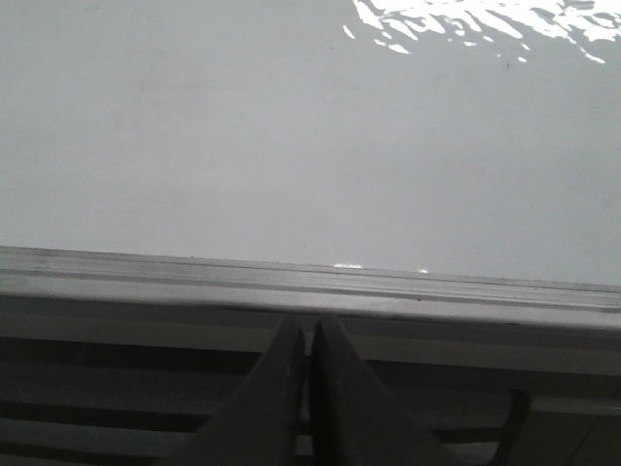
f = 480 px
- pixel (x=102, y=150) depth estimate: 8.0 in.
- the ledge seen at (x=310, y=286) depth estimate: 7.6 in.
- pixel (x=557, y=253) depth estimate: 8.1 in.
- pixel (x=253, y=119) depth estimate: 8.2 in.
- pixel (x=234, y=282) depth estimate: 7.6 in.
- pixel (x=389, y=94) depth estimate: 8.3 in.
